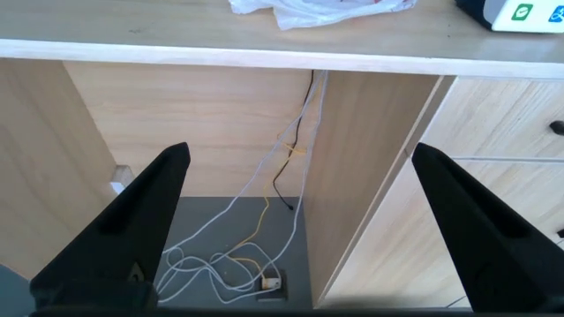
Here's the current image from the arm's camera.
Weighing point (247, 161) against point (360, 28) for camera distance, the nearer is point (360, 28).
Of point (236, 154) and point (225, 78), the more distant from the viewpoint is point (236, 154).
The camera is separated from point (261, 260) by 43 inches.
In this image, point (37, 135) is behind point (284, 16) by roughly 17 inches.
